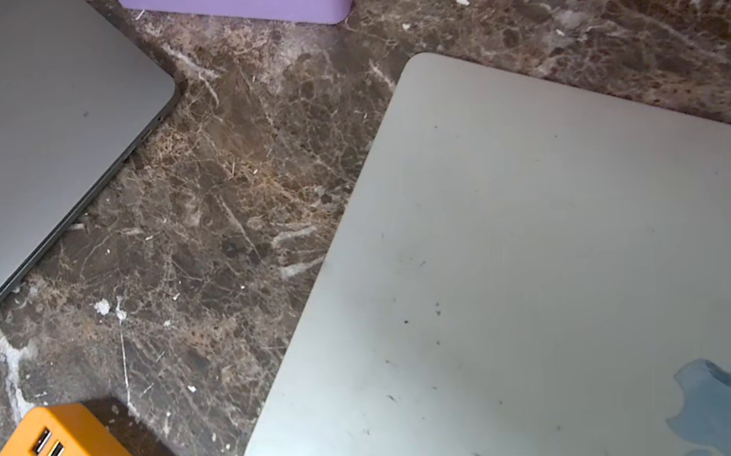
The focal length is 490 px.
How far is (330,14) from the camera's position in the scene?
11.01 inches

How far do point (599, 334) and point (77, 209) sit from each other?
0.845 feet

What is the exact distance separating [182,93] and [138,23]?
0.213 feet

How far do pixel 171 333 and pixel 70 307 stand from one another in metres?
0.07

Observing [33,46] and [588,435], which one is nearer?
[588,435]

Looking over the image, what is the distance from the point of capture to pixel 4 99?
0.27m

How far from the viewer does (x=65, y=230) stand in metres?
0.26

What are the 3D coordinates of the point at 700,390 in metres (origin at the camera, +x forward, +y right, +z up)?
(0.221, 0.116, -0.055)

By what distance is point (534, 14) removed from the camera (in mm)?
282

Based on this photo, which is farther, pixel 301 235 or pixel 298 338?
pixel 301 235

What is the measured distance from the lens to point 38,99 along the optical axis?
26.6 centimetres

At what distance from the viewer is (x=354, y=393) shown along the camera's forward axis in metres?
0.22

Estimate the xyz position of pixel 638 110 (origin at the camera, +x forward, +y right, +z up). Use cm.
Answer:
(25.1, 11.2, 4.8)

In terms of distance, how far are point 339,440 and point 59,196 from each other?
196mm

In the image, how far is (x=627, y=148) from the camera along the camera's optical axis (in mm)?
247

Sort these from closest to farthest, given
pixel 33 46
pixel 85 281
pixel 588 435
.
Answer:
pixel 588 435
pixel 85 281
pixel 33 46

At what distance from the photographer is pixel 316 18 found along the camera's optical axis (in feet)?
0.93

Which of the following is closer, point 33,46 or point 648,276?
point 648,276

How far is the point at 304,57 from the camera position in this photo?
0.927 feet

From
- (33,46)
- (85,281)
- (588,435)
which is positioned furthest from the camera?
(33,46)

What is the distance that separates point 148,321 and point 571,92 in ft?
0.75

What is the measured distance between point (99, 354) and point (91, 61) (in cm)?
16.9

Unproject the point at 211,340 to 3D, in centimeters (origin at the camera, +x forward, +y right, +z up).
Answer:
(24.0, -7.9, -5.4)
